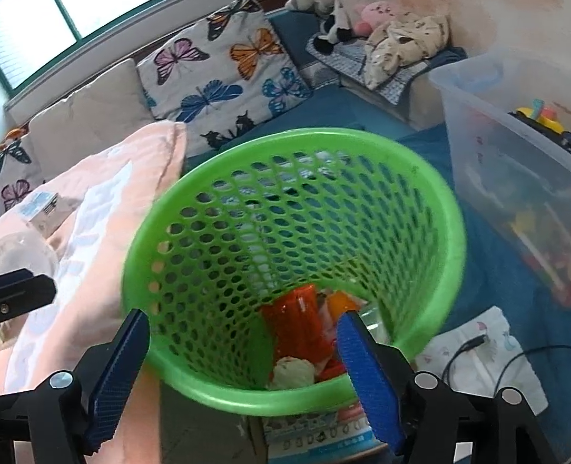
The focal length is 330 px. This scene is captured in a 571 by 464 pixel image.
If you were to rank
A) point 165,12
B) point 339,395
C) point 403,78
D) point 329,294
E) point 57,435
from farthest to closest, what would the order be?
1. point 165,12
2. point 403,78
3. point 329,294
4. point 339,395
5. point 57,435

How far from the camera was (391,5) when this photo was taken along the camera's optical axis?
0.838 metres

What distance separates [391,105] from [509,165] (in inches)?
21.36

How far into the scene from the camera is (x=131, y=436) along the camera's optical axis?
0.155 metres

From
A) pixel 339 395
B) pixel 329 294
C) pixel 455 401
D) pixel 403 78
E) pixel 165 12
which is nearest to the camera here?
pixel 455 401

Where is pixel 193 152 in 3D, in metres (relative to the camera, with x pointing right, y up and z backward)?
(-0.333, 0.294, -1.135)

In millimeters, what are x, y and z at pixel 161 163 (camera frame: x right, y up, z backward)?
(-172, 97, -424)

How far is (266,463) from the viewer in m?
0.321

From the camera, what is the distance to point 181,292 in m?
0.299

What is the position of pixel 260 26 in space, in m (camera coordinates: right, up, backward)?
(-0.071, 0.779, -1.055)

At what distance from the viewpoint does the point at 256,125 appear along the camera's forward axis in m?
1.149

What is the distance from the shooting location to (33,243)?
0.303 m

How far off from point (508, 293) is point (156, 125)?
26.42 inches

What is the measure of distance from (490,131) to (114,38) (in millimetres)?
2000

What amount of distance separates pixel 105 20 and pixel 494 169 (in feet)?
7.287

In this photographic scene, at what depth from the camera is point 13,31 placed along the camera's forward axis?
1.306 m

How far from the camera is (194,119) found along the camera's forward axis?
43.49 inches

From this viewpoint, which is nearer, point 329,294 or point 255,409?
point 255,409

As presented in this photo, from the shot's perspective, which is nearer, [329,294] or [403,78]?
[329,294]

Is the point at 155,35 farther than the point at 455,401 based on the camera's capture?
Yes

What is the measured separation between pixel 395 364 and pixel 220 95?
45.94 inches

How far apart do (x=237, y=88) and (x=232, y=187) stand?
2.947ft

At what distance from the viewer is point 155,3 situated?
60.16 inches
